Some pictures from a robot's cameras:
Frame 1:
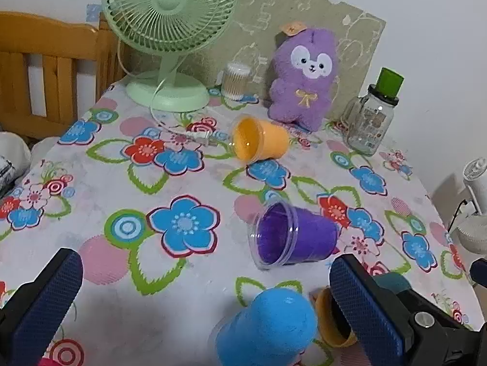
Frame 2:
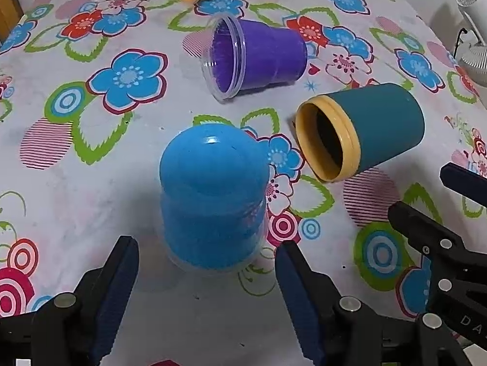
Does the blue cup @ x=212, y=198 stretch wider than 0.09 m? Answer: no
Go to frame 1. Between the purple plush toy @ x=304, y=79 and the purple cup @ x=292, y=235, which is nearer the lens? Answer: purple cup
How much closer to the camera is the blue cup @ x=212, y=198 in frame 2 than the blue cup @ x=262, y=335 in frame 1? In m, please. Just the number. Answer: 0.040
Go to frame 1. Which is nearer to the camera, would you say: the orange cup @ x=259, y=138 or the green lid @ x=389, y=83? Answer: orange cup
